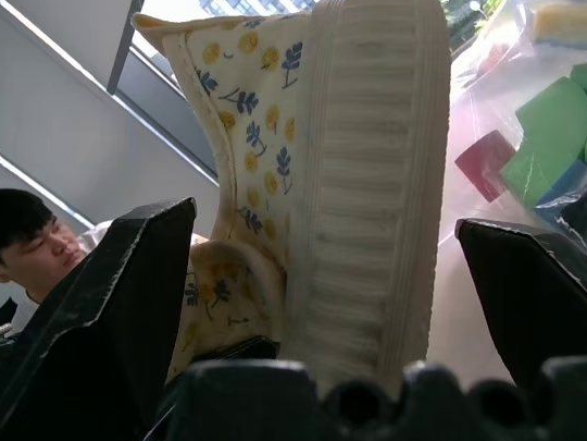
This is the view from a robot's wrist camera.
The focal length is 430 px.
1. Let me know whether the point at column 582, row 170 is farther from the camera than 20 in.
No
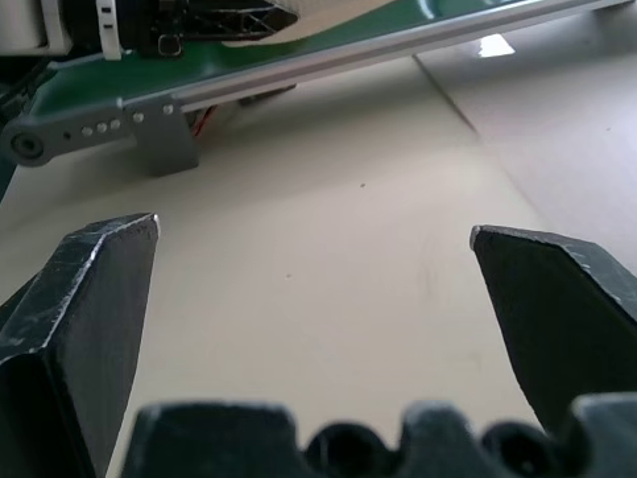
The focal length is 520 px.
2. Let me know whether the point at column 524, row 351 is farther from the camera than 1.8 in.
Yes
